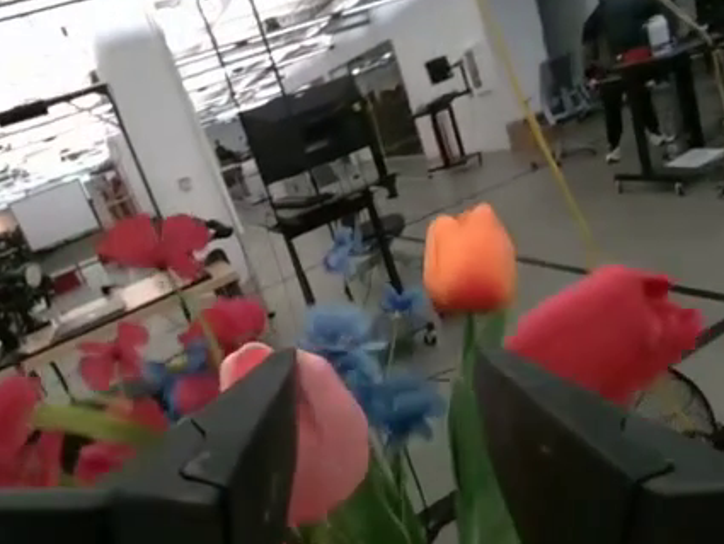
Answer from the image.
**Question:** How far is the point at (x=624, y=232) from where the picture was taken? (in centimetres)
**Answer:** 352.7 centimetres.

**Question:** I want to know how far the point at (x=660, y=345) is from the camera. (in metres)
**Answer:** 0.133 metres.

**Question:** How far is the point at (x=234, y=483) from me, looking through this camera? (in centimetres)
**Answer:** 6.1 centimetres.

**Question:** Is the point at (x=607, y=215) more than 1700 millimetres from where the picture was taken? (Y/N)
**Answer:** Y.

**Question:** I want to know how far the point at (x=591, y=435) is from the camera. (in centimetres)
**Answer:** 6.9 centimetres.

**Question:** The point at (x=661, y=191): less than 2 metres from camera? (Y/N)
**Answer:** N.

